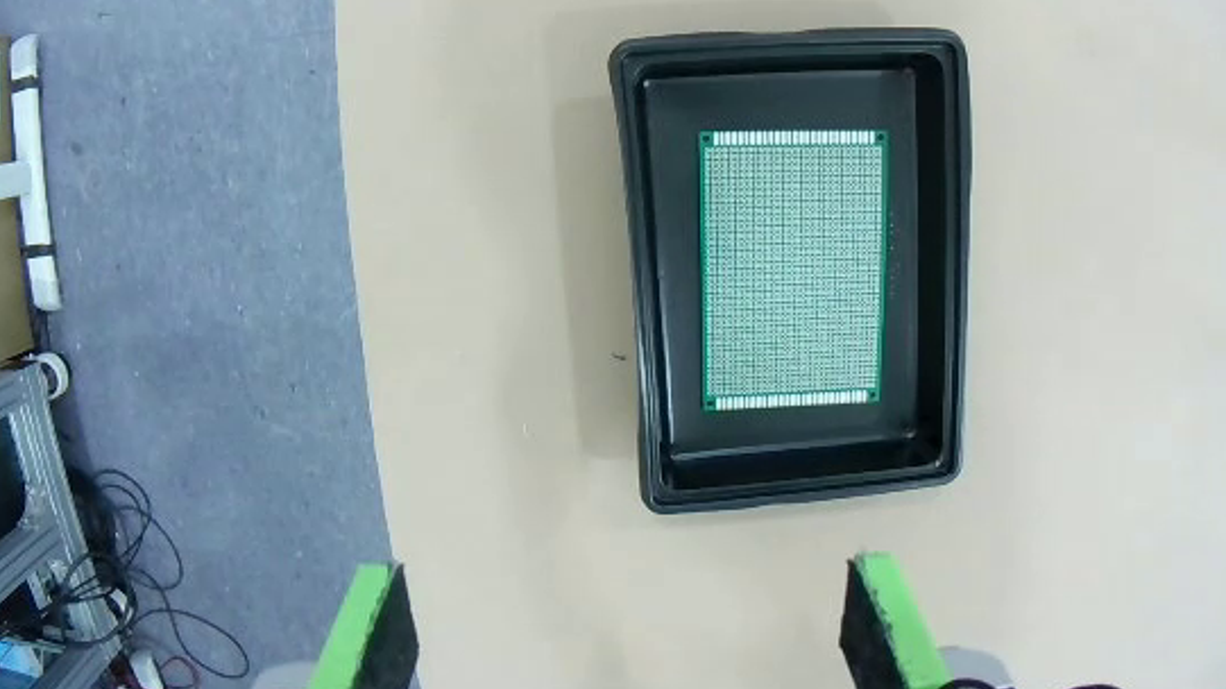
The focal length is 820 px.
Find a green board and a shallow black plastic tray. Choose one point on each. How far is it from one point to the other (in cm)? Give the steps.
Green board: pixel (792, 200), depth ≈ 32.9 cm
Shallow black plastic tray: pixel (841, 78), depth ≈ 31.5 cm
Difference across the image ≈ 5.3 cm
Depth difference = 32.9 - 31.5 = 1.4 cm
Total distance = √(difference across the image² + depth difference²) = √(5.3² + 1.4²) = 5.5 cm
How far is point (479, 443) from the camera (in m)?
0.358
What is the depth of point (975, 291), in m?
0.343
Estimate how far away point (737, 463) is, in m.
0.353
